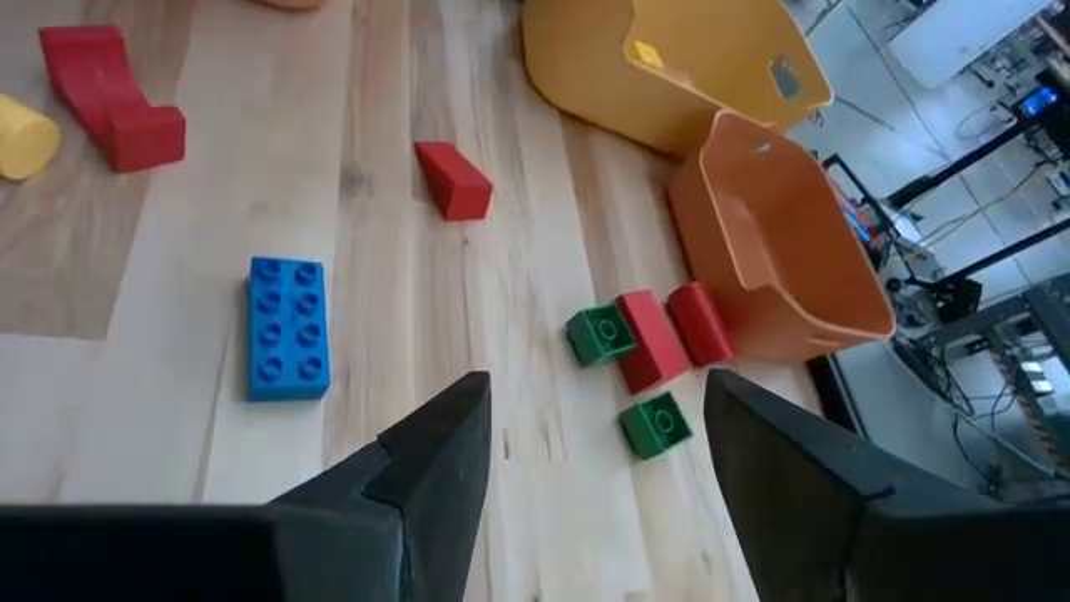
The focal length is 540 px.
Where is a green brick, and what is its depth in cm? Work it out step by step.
Pixel: (656, 427)
Edge pixels: (643, 403), (666, 448)
Size in pixels = √((666 - 643)² + (448 - 403)²) = 51 px
Real size ≈ 3.0 cm
Distance from the camera = focal length · real size / size in pixels = 540 · 3.0 / 51 = 31.8 cm
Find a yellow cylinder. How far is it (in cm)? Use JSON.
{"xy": [27, 127], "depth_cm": 21.6}
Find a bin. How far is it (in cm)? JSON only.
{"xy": [774, 253], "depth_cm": 52.1}
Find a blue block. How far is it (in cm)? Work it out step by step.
Pixel: (288, 300)
Edge pixels: (289, 260), (289, 398)
Size in pixels = 398 - 260 = 138 px
Real size ≈ 6.6 cm
Distance from the camera = focal length · real size / size in pixels = 540 · 6.6 / 138 = 25.8 cm
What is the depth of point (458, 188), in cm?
33.4
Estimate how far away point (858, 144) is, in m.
3.443
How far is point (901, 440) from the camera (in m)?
2.231
